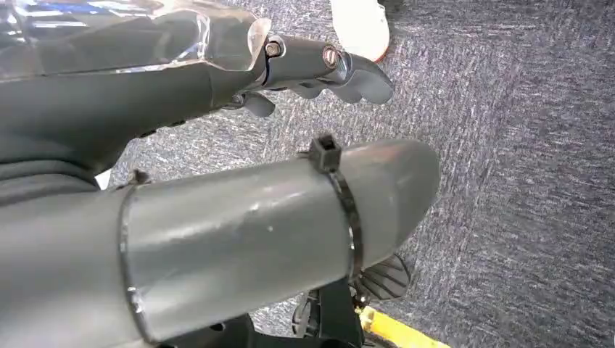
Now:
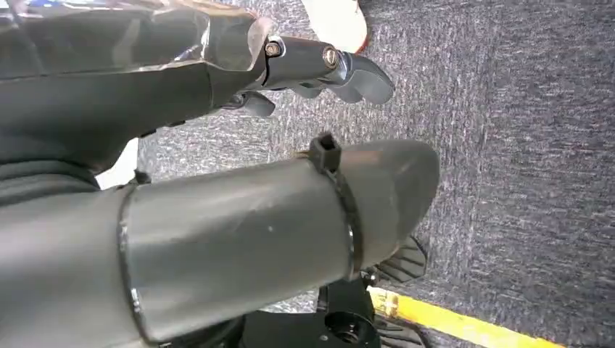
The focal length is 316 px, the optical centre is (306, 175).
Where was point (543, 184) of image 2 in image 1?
[536, 228]
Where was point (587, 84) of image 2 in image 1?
[595, 139]
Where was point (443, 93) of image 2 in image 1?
[454, 121]
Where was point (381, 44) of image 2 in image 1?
[400, 58]
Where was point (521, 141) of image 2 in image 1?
[523, 182]
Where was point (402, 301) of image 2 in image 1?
[377, 318]
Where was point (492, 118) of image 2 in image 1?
[498, 154]
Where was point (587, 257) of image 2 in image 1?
[564, 304]
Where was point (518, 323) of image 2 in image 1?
out of view
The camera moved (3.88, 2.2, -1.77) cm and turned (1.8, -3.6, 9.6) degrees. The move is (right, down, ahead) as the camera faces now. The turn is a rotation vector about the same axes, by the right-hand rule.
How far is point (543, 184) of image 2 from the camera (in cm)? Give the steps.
Match in image 1: (536, 228)
Lens distortion: small
With the camera's turn undone = (536, 228) rotated by (-1.8, 3.6, -9.6) degrees = (576, 198)
Disparity in x = 576 - 543 = 33 px
Pixels from centre = 576 - 306 = 270 px
Depth = (focal length × move right - pixels from centre × move ahead) / disparity = (316 × 3.88 - 270 × (-1.77)) / 33 = (1226.08 - (-477.9)) / 33 = 1703.98 / 33 = 51.6 cm
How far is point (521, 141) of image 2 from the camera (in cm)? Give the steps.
Match in image 1: (523, 182)
Lens distortion: small
With the camera's turn undone = (523, 182) rotated by (-1.8, 3.6, -9.6) degrees = (552, 153)
Disparity in x = 552 - 521 = 31 px
Pixels from centre = 552 - 306 = 246 px
Depth = (focal length × move right - pixels from centre × move ahead) / disparity = (316 × 3.88 - 246 × (-1.77)) / 31 = (1226.08 - (-435.42)) / 31 = 1661.5 / 31 = 53.6 cm
